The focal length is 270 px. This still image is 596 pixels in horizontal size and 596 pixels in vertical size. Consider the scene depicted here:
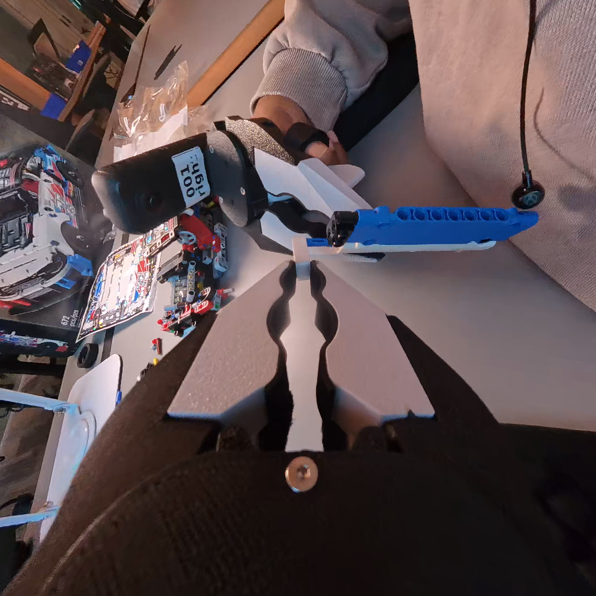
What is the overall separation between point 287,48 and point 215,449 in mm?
297

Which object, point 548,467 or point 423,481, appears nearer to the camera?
point 423,481

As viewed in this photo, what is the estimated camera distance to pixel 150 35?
1036 mm

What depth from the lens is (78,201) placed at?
22.76 inches

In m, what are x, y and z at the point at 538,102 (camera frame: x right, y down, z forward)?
(0.115, -0.094, 0.122)

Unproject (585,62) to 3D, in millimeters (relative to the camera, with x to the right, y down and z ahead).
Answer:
(112, -92, 99)

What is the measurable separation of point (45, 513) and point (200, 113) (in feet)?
2.193

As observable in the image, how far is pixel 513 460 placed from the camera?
0.056 meters

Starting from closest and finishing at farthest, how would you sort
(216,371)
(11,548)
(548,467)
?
(216,371), (548,467), (11,548)

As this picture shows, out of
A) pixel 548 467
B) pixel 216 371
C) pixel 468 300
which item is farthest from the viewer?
pixel 468 300

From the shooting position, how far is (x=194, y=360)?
3.12 inches

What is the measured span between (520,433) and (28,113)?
1.785 m

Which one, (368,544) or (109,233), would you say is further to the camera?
(109,233)

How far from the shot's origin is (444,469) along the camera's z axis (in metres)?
0.055

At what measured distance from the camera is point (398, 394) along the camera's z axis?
0.069 m

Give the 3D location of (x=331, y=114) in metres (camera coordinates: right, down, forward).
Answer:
(0.031, -0.169, 0.240)

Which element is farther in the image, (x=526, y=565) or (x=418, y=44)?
(x=418, y=44)

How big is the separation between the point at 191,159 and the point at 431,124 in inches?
7.42

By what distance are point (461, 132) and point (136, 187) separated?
22.0cm

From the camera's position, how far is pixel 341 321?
93 millimetres

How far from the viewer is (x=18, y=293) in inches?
18.31

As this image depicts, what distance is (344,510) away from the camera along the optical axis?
4.6 cm

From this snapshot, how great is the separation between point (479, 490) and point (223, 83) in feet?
2.312
